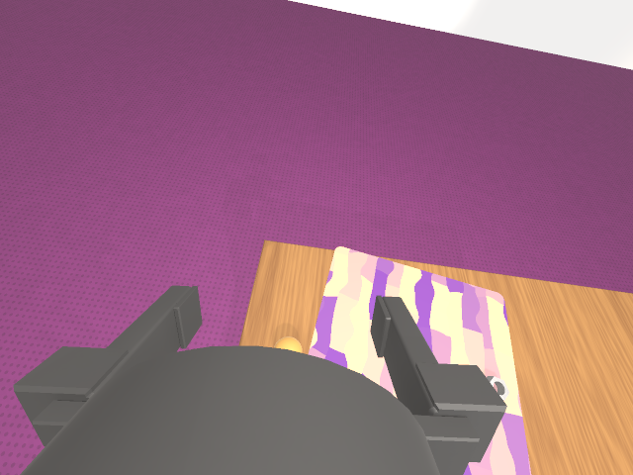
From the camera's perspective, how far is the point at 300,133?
74.27 inches

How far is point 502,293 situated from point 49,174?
2215 mm

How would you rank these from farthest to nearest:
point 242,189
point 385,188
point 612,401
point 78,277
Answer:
point 385,188 → point 242,189 → point 78,277 → point 612,401

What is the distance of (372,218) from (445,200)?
603mm

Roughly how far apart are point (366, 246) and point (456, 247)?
0.593 m

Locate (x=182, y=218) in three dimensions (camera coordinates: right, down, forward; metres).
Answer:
(-0.777, -0.112, 1.381)

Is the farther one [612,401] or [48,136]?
[48,136]

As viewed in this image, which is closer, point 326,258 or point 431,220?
point 326,258

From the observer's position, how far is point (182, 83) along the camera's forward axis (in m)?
2.021

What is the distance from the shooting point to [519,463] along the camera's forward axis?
309mm

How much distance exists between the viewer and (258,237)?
1.377m

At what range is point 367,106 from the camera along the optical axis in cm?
219.0

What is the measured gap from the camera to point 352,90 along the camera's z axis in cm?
229.5

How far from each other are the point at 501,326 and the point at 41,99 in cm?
289.3

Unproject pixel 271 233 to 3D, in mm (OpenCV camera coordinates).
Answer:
(-265, -26, 1404)

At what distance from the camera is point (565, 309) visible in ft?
1.413

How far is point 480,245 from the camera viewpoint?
1545mm
